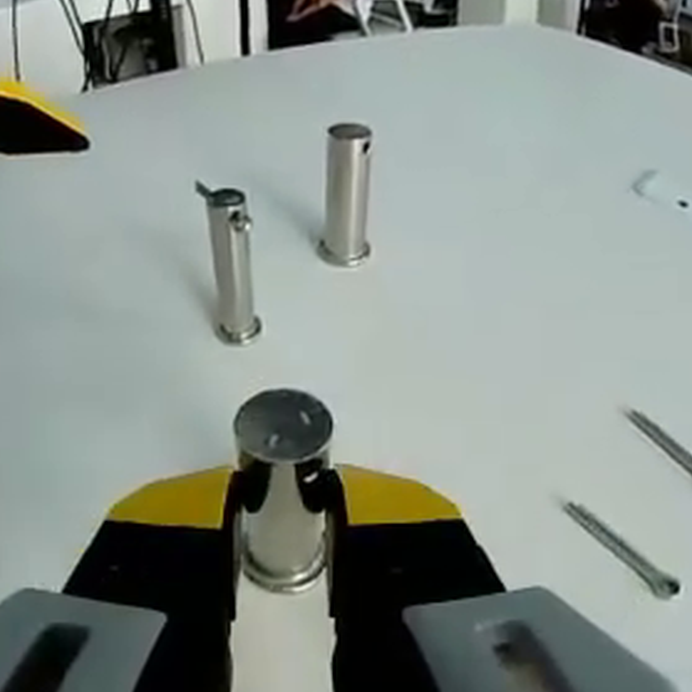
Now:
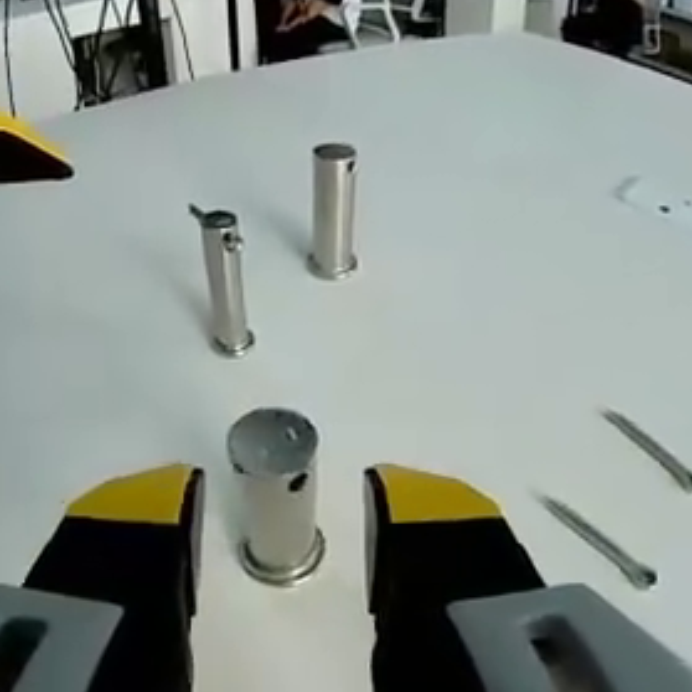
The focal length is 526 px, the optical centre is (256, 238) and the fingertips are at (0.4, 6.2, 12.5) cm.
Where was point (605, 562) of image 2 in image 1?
[626, 570]
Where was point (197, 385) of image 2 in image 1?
[201, 372]
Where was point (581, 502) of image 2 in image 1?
[603, 507]
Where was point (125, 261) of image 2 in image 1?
[130, 243]
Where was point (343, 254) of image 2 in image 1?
[356, 240]
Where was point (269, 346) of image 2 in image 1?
[276, 332]
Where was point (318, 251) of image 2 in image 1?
[330, 237]
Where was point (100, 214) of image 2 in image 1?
[108, 197]
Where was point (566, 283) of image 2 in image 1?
[583, 277]
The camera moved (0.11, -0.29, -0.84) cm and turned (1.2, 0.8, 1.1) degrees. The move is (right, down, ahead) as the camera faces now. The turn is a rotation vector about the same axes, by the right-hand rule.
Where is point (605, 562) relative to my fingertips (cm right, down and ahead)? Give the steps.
In image 1: (626, 570)
Lens distortion: too large to triangulate
Depth by eye ≈ 11.8 cm
Right of the camera ≈ 11.4 cm
Down from the camera ≈ 10.6 cm
From the fingertips = (right, down, depth) − fingertips = (11.4, 10.6, 11.8) − (0.4, 6.2, 12.5) = (11.0, 4.4, -0.7) cm
If I closed now, would that point be between the fingertips? no
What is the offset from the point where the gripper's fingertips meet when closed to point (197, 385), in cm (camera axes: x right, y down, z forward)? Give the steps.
In image 1: (201, 372)
Lens distortion: small
With the camera's turn undone = (201, 372) rotated by (-1.2, -0.8, -1.1) degrees = (196, 385)
Parallax in x = 196 − 197 = -1 px, too small to triangulate
Depth by eye ≈ 20.6 cm
Right of the camera ≈ -2.4 cm
Down from the camera ≈ 6.0 cm
From the fingertips = (right, down, depth) − fingertips = (-2.4, 6.0, 20.6) − (0.4, 6.2, 12.5) = (-2.8, -0.2, 8.1) cm
If I closed now, would that point be between the fingertips? no
